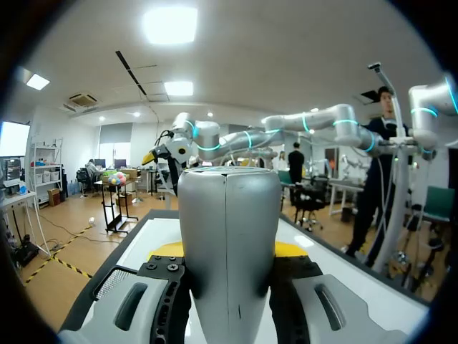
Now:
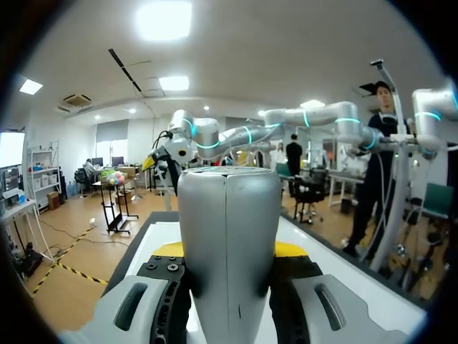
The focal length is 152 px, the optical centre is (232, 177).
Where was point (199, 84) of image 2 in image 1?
[203, 89]
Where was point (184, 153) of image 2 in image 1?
[183, 151]
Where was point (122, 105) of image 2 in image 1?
[126, 108]
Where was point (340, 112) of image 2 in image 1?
[338, 114]
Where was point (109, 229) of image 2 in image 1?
[108, 229]
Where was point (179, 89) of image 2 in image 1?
[184, 95]
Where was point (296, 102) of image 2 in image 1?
[297, 111]
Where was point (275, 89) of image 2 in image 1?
[278, 97]
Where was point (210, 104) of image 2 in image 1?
[214, 110]
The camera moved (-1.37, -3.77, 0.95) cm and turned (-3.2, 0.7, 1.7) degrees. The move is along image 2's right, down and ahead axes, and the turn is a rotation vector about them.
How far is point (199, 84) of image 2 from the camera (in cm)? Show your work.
In image 1: (203, 89)
Lens distortion: too large to triangulate
Depth ≈ 278.0 cm
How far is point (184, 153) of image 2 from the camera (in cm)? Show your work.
In image 1: (183, 151)
Lens distortion: small
Without the rotation = (183, 151) rotated by (3.2, -0.7, -1.7) degrees = (180, 144)
Parallax in y = 144 − 153 = -9 px, too small to triangulate
Depth ≈ 44.9 cm
